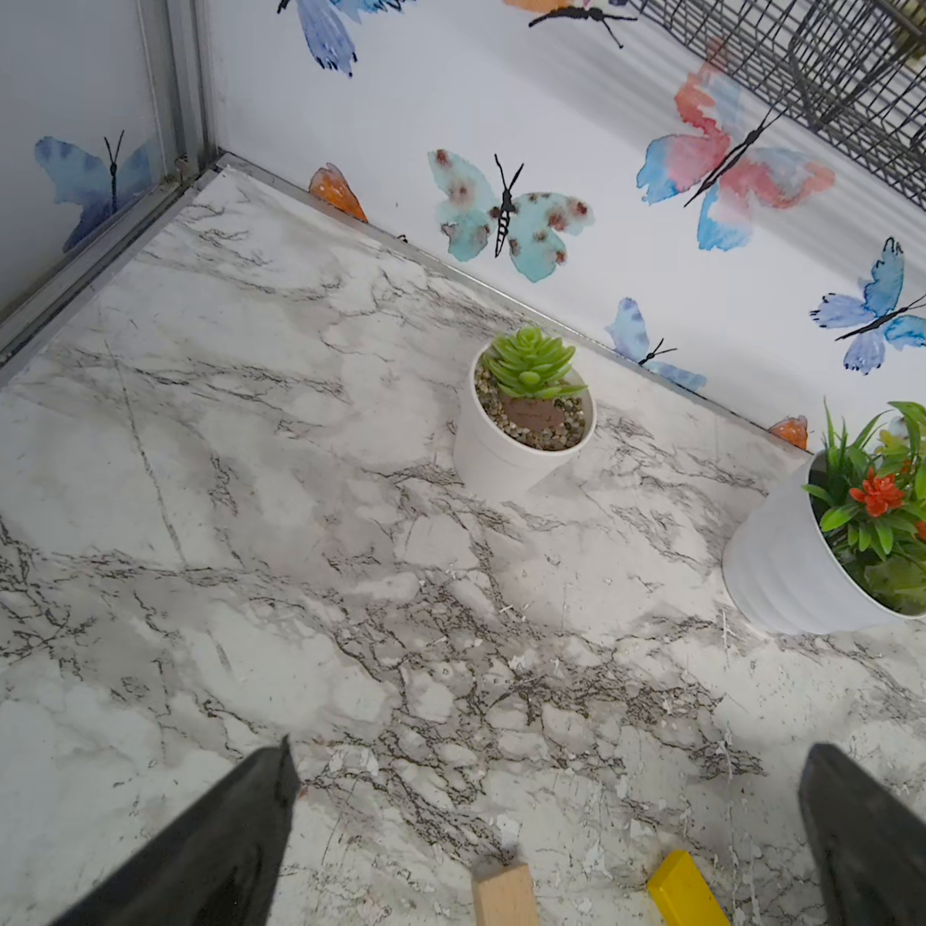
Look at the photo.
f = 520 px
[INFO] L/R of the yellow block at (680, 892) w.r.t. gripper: right
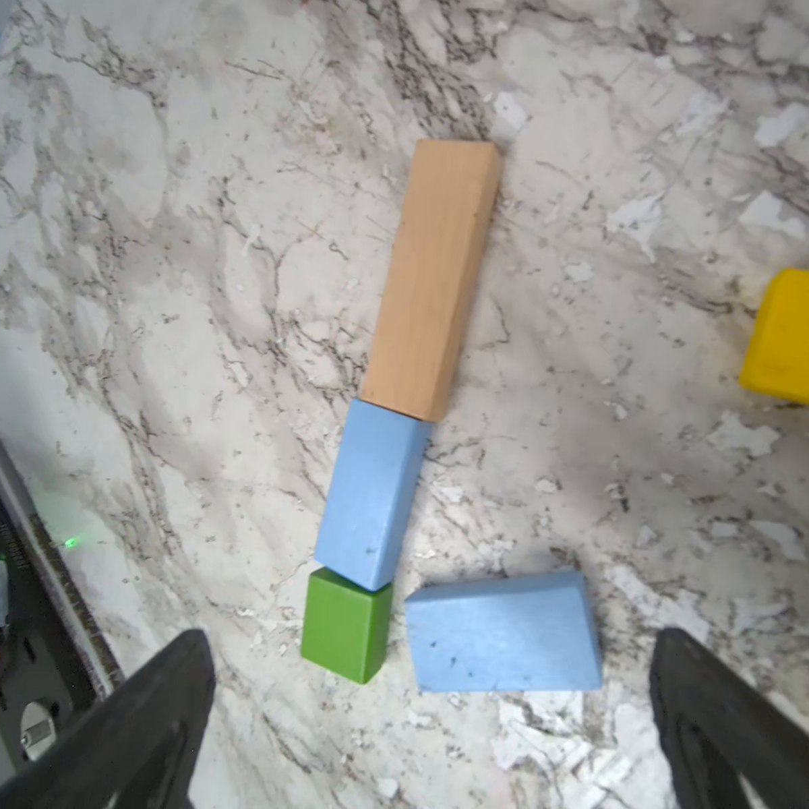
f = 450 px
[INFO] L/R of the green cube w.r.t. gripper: left
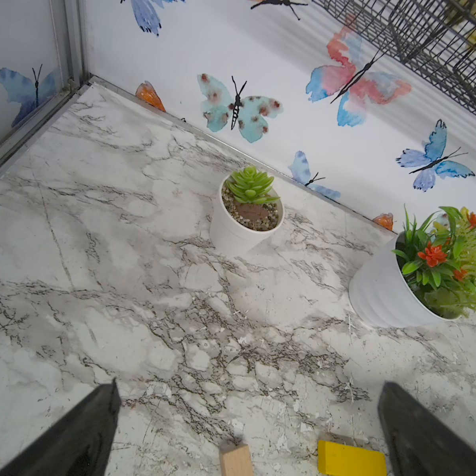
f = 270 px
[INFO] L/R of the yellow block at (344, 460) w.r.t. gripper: right
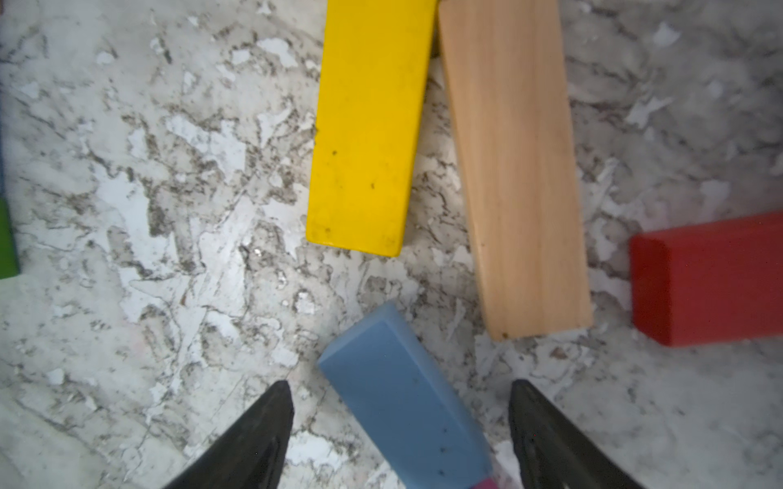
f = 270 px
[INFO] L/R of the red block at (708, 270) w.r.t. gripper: right
